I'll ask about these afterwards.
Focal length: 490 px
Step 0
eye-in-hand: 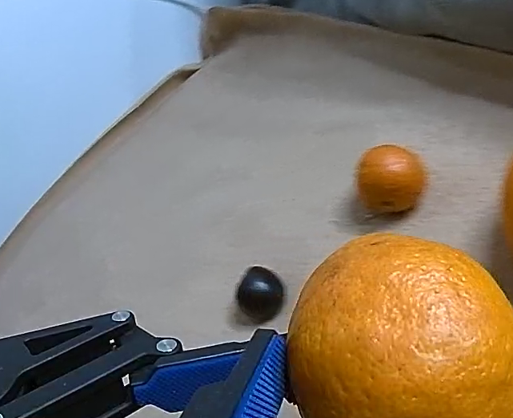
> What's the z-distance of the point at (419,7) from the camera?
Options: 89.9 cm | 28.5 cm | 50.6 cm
28.5 cm
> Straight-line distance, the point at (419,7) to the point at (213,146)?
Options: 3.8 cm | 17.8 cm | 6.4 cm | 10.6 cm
17.8 cm
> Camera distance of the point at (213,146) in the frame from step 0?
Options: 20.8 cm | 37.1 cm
37.1 cm
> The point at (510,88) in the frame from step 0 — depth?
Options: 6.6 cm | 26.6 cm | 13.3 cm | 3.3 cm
26.6 cm
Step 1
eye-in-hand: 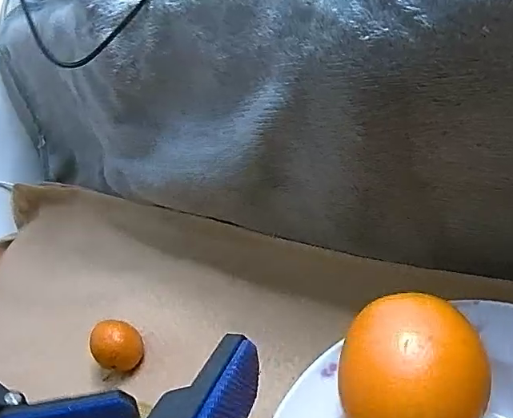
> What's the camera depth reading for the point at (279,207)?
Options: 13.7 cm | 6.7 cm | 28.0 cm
28.0 cm
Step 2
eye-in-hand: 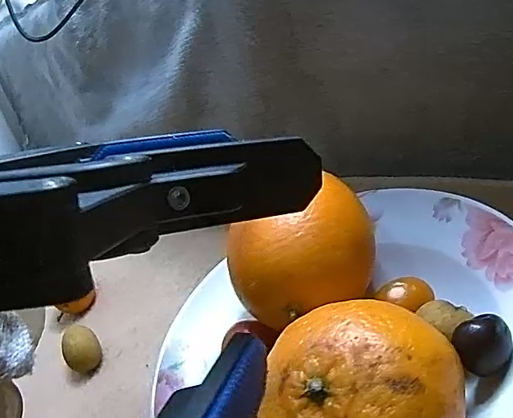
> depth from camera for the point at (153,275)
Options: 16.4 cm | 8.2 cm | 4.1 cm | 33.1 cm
33.1 cm
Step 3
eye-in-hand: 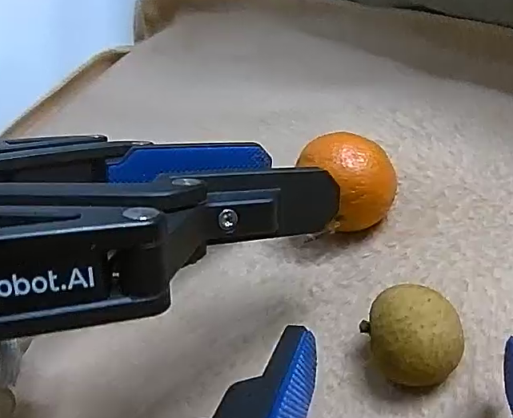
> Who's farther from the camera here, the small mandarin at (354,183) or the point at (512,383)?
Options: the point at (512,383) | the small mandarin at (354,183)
the small mandarin at (354,183)
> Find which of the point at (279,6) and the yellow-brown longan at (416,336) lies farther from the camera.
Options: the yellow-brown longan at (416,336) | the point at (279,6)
the point at (279,6)
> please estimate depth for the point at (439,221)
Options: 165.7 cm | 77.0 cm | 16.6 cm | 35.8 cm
16.6 cm
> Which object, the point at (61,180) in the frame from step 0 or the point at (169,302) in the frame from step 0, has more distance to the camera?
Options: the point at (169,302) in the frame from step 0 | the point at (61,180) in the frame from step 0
the point at (61,180) in the frame from step 0
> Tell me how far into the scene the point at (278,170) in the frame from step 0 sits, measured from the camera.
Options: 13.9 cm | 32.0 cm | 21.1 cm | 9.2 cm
32.0 cm
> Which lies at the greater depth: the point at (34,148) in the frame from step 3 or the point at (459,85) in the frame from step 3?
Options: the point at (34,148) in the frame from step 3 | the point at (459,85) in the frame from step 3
the point at (459,85) in the frame from step 3
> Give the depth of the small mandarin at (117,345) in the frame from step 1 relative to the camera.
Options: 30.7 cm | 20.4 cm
30.7 cm
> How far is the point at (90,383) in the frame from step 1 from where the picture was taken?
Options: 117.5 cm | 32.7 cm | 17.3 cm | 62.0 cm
32.7 cm
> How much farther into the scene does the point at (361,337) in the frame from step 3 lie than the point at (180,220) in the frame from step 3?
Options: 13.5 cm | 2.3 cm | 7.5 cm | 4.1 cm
4.1 cm
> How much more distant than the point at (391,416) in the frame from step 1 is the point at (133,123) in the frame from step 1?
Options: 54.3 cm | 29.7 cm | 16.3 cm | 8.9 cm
16.3 cm
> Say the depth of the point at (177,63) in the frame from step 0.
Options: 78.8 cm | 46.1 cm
46.1 cm
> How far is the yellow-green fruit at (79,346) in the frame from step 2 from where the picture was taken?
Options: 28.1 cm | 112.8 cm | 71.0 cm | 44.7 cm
28.1 cm
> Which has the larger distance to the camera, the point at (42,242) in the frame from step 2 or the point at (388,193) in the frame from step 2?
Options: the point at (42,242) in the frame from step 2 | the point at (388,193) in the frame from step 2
the point at (388,193) in the frame from step 2
